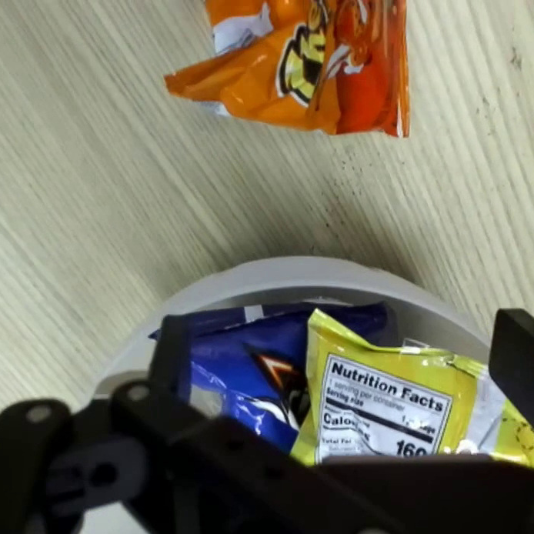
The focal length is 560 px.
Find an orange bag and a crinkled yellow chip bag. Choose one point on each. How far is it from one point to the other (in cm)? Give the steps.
Orange bag: pixel (308, 70), depth ~ 22.2 cm
Crinkled yellow chip bag: pixel (403, 401), depth ~ 21.0 cm
Offset in the image plane ~ 13.2 cm
Depth offset = 22.2 - 21.0 = 1.2 cm
Total distance = sqrt(offset in the image plane**2 + depth offset**2) = sqrt(13.2**2 + 1.2**2) = 13.3 cm
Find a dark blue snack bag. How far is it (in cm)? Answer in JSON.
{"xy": [249, 355], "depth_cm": 22.6}
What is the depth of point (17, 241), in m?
0.285
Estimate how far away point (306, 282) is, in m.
0.215
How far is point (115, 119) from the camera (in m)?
0.258
